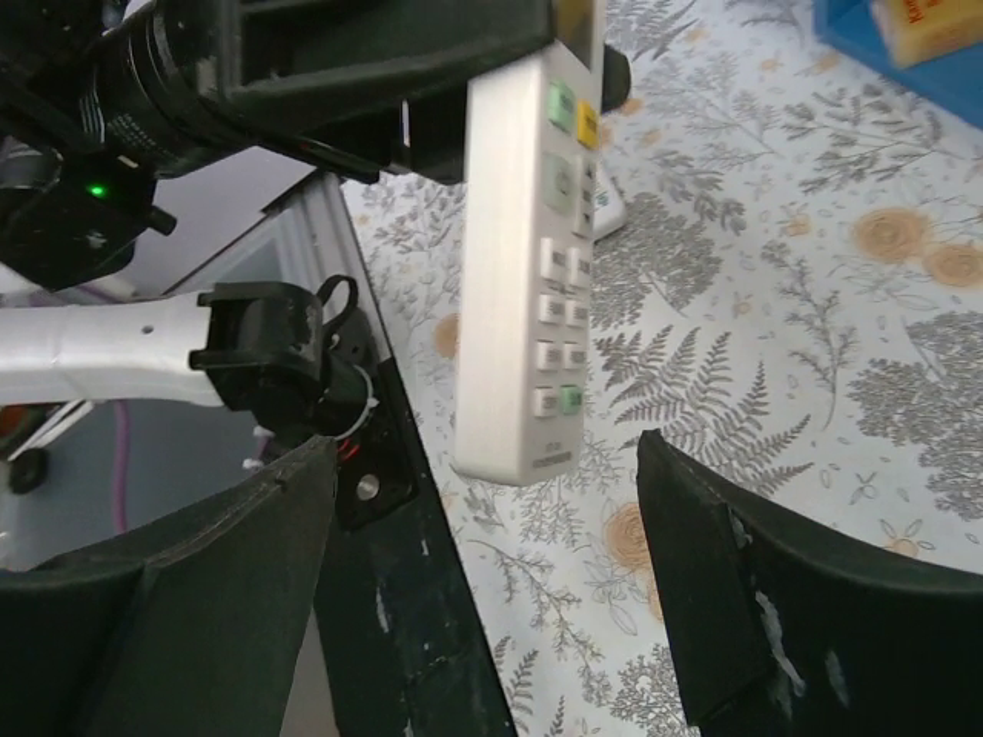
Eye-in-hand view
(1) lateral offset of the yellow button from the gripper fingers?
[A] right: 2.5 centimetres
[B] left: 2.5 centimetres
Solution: [A] right: 2.5 centimetres
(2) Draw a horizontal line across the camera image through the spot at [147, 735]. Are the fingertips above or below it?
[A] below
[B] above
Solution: [B] above
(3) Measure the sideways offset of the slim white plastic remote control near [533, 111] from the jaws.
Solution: Right: 1.0 centimetres.
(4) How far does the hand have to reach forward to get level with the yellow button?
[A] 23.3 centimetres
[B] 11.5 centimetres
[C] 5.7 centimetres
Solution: [C] 5.7 centimetres
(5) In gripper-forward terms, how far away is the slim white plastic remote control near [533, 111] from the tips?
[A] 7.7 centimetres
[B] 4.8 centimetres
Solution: [B] 4.8 centimetres
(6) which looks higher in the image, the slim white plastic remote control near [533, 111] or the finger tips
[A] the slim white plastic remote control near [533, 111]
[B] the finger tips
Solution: [A] the slim white plastic remote control near [533, 111]
